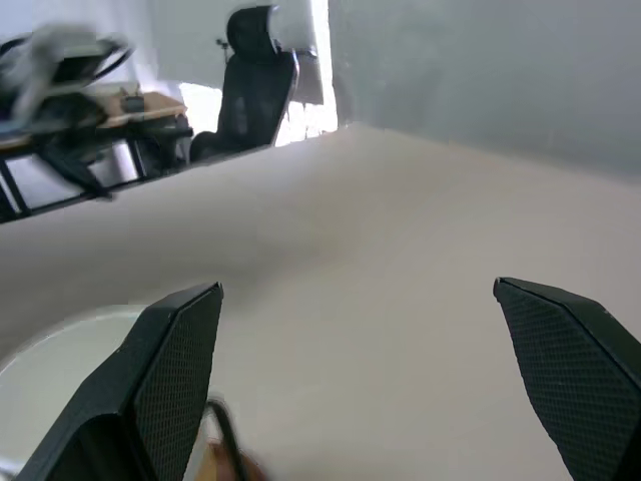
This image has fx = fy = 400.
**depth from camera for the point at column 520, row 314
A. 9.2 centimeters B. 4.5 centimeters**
A. 9.2 centimeters

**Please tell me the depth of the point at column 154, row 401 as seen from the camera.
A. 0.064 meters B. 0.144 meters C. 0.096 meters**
A. 0.064 meters

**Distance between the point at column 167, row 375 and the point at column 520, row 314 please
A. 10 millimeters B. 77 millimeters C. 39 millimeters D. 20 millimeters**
B. 77 millimeters

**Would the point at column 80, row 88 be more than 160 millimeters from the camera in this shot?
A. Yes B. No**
A. Yes

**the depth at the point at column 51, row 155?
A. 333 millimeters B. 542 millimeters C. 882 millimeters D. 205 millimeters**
A. 333 millimeters

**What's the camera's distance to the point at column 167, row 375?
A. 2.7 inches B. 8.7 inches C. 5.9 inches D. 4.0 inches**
A. 2.7 inches

